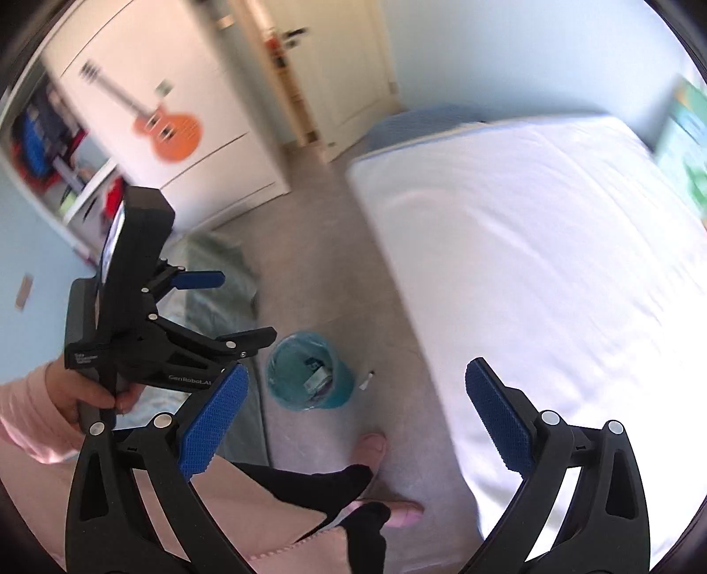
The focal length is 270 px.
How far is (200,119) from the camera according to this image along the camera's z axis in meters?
1.04

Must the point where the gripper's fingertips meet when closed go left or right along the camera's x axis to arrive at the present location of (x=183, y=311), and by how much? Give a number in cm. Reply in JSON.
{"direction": "left", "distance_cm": 57.2}

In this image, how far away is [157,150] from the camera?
1.07 metres

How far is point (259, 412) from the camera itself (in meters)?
0.90

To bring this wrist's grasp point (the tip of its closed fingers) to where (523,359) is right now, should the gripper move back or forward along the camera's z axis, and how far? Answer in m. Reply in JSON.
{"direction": "forward", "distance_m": 0.060}

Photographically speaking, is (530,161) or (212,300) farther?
(212,300)

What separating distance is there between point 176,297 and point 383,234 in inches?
31.85

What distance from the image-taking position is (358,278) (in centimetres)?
115.1

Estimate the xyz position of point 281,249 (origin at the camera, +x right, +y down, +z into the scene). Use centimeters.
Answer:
(-39.8, -20.5, 135.7)

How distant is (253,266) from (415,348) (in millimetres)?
923

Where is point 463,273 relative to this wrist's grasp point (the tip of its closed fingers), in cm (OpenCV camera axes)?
(9.8, -5.1, 11.2)

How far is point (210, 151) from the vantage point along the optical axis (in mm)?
1218

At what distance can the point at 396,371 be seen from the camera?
92.1 centimetres

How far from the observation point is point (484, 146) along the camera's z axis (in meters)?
0.33

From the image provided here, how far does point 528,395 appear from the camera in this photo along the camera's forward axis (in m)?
0.17

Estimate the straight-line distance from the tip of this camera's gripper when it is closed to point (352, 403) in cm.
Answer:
85.1

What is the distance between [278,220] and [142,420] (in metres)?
1.24

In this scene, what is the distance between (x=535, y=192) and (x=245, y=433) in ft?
3.27

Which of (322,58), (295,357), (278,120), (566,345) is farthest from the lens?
(278,120)

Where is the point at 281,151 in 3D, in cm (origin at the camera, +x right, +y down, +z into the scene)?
(-55.4, -99.5, 172.0)

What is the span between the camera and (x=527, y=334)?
0.20 meters

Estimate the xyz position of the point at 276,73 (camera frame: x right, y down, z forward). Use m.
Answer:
(-0.528, -1.398, 1.277)

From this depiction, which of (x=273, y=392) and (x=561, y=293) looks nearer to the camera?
(x=561, y=293)

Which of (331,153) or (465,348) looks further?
(331,153)

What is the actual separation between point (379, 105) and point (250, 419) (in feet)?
6.81

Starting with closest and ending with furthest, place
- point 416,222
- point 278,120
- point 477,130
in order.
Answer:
1. point 416,222
2. point 477,130
3. point 278,120

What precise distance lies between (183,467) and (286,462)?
39.34 inches
